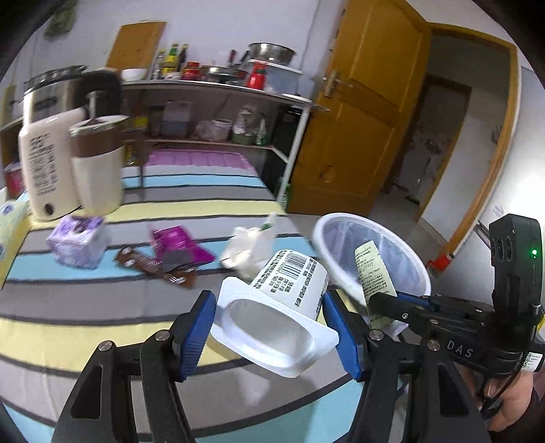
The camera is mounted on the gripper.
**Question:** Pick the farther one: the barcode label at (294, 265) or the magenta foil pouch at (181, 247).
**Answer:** The magenta foil pouch, by depth.

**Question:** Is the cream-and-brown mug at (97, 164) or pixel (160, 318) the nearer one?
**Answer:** Pixel (160, 318), it seems.

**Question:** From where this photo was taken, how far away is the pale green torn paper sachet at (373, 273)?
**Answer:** I'd say 18.3 centimeters.

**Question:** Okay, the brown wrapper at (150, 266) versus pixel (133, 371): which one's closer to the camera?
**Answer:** That would be pixel (133, 371).

